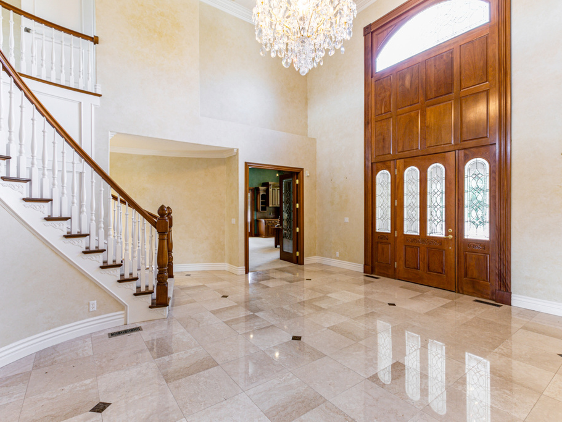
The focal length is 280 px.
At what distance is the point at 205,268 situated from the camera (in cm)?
658

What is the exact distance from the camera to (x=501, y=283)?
13.9 ft

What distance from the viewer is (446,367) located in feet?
8.39

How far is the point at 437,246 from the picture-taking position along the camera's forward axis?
16.4 feet

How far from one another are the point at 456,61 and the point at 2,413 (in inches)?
271

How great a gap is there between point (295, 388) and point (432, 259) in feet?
12.8

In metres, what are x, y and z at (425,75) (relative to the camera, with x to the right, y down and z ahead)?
(2.66, -2.48, 5.11)

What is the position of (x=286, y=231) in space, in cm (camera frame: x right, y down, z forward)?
(15, 57, 779)

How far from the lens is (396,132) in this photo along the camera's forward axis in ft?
18.3

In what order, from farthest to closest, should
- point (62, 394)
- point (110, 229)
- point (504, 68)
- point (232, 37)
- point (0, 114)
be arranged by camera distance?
point (232, 37), point (504, 68), point (110, 229), point (0, 114), point (62, 394)

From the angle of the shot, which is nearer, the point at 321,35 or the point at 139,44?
the point at 321,35

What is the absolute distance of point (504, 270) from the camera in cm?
421

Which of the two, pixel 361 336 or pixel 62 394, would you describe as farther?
pixel 361 336

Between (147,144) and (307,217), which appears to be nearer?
(147,144)

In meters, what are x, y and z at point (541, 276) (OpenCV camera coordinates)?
(3.66, 0.92, 3.91)

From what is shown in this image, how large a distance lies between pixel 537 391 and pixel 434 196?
3412 mm

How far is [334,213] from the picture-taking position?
6.89m

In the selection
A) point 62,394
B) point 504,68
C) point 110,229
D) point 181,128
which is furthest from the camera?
point 181,128

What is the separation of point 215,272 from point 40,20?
513 centimetres

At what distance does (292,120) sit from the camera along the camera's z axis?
23.9 feet

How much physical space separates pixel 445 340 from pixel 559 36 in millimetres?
4287

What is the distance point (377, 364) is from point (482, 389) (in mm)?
802

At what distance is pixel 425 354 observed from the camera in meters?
2.78
